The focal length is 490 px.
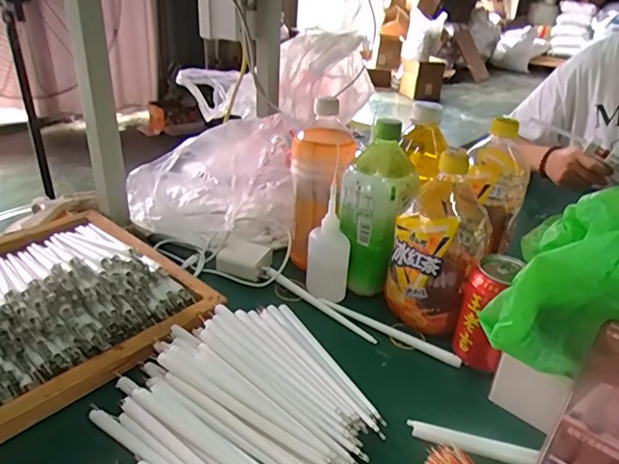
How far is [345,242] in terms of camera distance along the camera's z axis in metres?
0.584

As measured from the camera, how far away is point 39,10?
7.125ft

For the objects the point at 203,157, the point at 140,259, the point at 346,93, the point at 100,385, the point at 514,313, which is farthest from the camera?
the point at 346,93

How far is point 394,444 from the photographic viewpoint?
0.430 m

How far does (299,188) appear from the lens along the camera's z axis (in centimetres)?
63.3

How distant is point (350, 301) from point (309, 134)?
22.5 cm

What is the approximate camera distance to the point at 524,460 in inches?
16.05

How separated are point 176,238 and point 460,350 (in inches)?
16.45

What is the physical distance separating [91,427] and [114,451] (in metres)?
0.036

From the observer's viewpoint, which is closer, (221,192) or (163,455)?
(163,455)

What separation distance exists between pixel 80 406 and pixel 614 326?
475 millimetres

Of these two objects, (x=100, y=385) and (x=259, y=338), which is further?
(x=259, y=338)

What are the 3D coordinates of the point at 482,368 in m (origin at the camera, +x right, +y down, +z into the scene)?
(0.181, 0.143, 0.502)

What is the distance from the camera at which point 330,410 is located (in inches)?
17.38

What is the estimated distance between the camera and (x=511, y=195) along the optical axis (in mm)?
556

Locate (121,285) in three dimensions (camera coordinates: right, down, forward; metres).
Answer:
(-0.198, 0.057, 0.522)

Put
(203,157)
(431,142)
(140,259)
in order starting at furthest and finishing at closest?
(203,157) > (431,142) > (140,259)

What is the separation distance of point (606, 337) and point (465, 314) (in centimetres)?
13.3

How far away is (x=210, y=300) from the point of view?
1.843 feet

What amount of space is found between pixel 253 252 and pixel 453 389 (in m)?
0.312

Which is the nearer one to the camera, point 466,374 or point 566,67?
point 466,374

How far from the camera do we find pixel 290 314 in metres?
0.578

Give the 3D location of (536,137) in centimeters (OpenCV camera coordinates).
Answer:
(51.1, -21.3, 107.5)
